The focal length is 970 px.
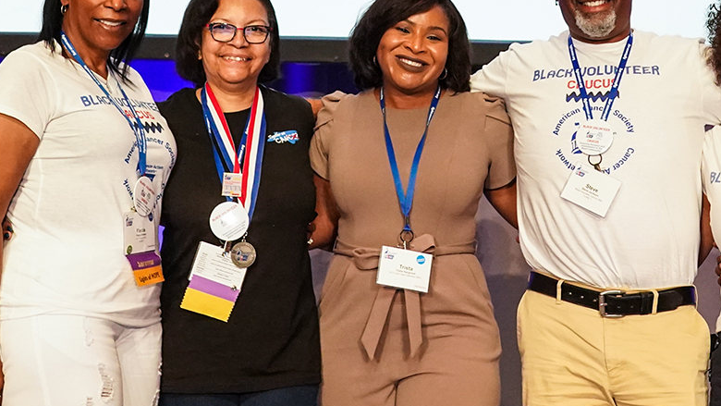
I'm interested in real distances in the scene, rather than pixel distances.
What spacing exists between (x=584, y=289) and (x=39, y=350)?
1.40 metres

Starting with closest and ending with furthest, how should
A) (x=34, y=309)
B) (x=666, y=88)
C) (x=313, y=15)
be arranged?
(x=34, y=309), (x=666, y=88), (x=313, y=15)

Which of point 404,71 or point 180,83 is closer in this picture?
point 404,71

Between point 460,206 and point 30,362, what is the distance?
1.17 m

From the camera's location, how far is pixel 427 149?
8.91 feet

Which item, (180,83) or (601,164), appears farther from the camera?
(180,83)

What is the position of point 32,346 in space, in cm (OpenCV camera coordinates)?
(-74, 33, 226)

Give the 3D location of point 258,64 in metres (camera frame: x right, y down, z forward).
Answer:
(-0.29, -0.39, 2.75)

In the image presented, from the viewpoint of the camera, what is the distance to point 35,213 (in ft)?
7.72

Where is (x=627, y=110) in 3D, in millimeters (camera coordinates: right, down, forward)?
(746, -259, 2678)

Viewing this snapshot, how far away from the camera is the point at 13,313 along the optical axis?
2293 millimetres

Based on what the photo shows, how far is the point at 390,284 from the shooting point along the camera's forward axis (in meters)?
2.60

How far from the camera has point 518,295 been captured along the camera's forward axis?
3.96 meters

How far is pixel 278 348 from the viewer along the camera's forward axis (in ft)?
8.48

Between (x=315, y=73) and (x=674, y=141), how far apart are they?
1729 millimetres

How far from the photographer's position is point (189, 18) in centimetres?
282

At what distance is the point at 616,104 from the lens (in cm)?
269

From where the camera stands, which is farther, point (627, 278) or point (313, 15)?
point (313, 15)

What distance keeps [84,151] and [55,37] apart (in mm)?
369

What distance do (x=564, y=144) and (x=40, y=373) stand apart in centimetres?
148

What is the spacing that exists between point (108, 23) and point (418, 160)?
0.89 meters

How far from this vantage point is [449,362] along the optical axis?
8.53 feet

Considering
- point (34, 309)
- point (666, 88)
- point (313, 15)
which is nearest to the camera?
point (34, 309)
